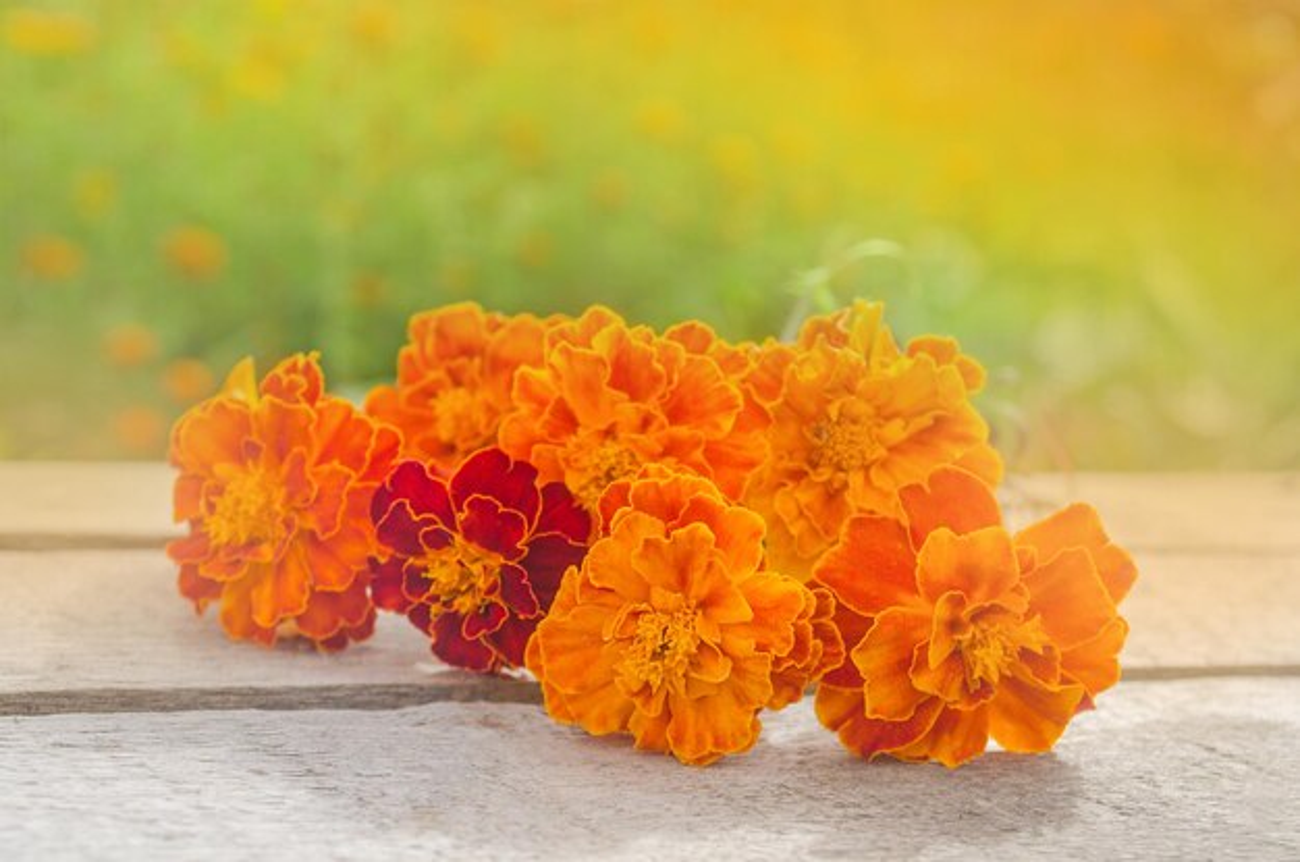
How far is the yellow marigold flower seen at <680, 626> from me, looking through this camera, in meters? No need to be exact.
Roughly 0.44 meters
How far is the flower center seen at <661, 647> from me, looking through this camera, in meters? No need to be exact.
Roughly 0.44 meters
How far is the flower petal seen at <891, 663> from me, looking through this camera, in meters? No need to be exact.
Roughly 0.44 meters
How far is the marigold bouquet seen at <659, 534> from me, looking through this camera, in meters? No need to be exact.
Roughly 0.44 meters
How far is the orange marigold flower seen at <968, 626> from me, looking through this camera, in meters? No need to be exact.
Roughly 0.44 meters
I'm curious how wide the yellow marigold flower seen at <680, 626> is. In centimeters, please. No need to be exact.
Roughly 5 centimeters
